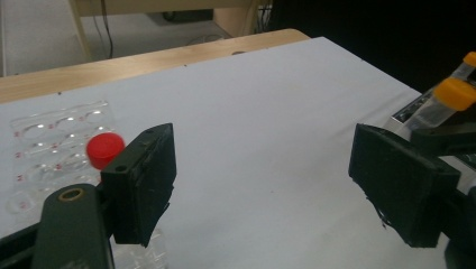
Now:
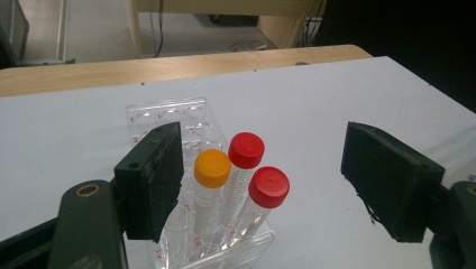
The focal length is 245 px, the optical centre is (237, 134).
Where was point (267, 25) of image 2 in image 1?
[222, 17]
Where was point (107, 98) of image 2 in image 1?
[16, 113]
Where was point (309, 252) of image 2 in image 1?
[230, 240]
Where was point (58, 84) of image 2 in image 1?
out of view
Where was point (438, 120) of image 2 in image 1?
[368, 93]
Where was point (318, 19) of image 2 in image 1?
[270, 7]
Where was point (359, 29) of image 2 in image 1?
[307, 13]
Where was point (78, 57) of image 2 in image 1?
[20, 72]
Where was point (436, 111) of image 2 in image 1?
[367, 84]
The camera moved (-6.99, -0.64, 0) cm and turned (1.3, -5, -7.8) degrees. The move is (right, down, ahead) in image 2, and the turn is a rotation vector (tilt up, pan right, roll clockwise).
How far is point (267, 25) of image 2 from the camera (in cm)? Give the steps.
Same point in image 1: (222, 17)
Lens distortion: small
Without the rotation = (222, 17) rotated by (-1.3, 5, 7.8) degrees = (259, 24)
Disparity in x = 259 - 267 = -8 px, too small to triangulate
Depth ~ 216.2 cm
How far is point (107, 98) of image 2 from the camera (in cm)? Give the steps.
Same point in image 1: (16, 113)
Lens distortion: small
Without the rotation = (16, 113) rotated by (-1.3, 5, 7.8) degrees = (57, 94)
Disparity in x = 57 - 107 = -50 px
Pixels from centre = 57 - 237 = -180 px
Depth = (focal length * move right - pixels from centre * move ahead) / disparity = (245 * (-6.99) - (-180) * 0) / (-50) = (-1712.55 - 0) / (-50) = -1712.55 / (-50) = 34.3 cm
